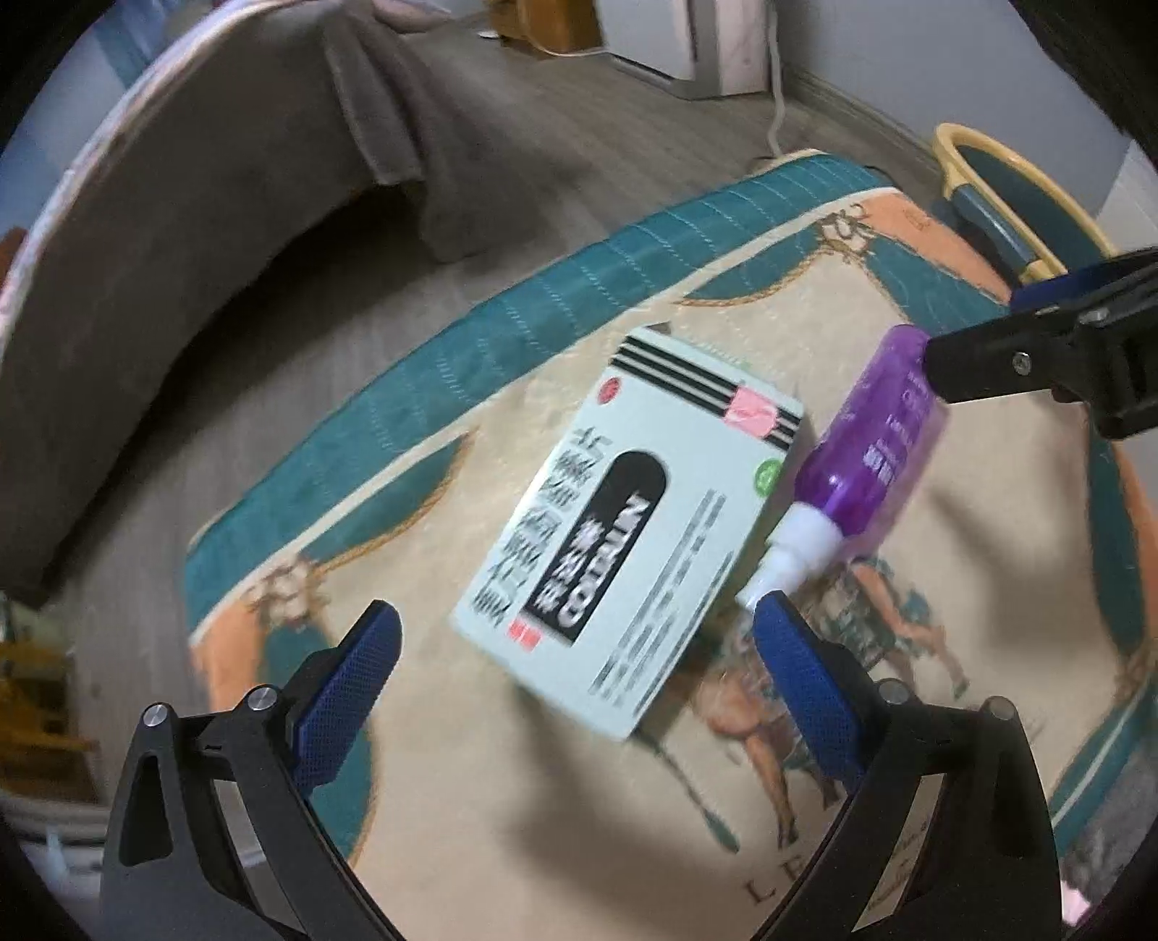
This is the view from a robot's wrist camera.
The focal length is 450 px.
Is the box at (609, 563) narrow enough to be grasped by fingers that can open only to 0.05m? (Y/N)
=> N
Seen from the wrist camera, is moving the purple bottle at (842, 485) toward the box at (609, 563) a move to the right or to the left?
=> Left
